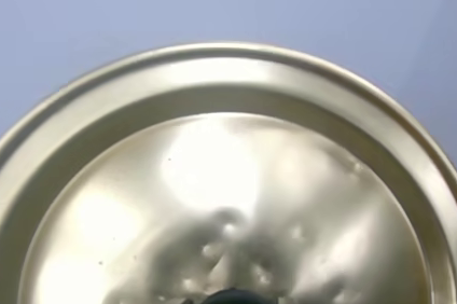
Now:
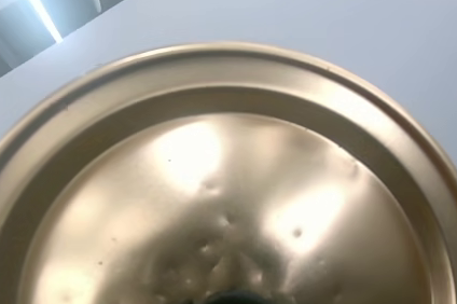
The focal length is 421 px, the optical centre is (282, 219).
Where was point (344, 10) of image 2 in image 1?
out of view
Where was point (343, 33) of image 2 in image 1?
out of view
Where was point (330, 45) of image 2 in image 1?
out of view
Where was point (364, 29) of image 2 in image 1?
out of view
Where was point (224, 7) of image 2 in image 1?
out of view
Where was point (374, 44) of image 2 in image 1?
out of view
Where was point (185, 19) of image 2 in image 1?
out of view
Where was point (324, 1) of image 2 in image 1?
out of view
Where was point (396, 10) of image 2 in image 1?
out of view
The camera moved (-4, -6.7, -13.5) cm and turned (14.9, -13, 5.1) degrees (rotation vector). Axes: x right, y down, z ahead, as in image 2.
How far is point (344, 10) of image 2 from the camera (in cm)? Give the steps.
Same point in image 1: out of view, so can't triangulate
Estimated depth ≈ 44.2 cm
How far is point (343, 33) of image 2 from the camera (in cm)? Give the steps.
Same point in image 1: out of view, so can't triangulate
Estimated depth ≈ 44.4 cm
